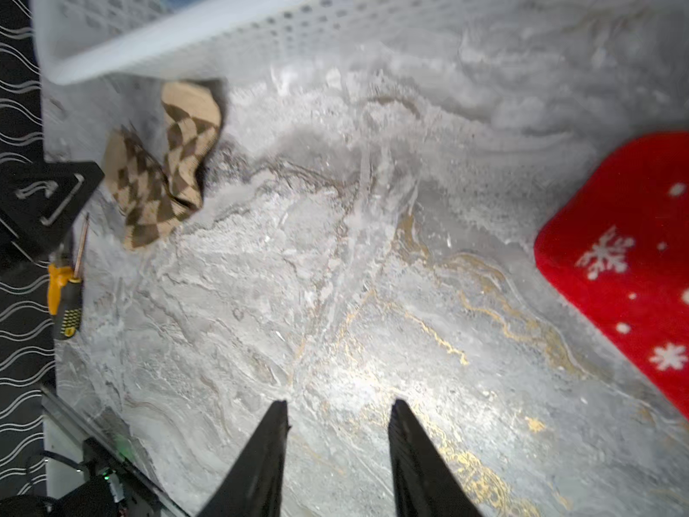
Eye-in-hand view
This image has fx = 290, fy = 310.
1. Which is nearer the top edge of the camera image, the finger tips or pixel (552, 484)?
the finger tips
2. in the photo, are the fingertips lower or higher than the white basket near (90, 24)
lower
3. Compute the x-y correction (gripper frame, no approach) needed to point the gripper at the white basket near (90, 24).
left 19.6 centimeters; up 13.7 centimeters
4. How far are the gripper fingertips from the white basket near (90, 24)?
31.7 centimeters
